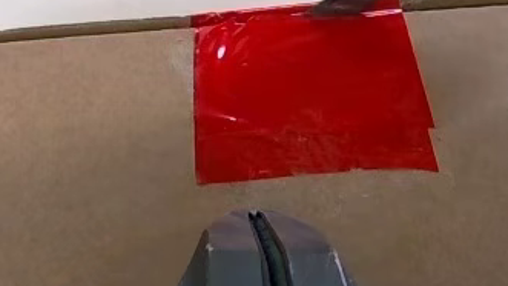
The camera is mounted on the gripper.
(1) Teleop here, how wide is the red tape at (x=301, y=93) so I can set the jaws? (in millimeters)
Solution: 48 mm
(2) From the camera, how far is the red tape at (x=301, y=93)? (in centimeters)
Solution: 12.9 cm
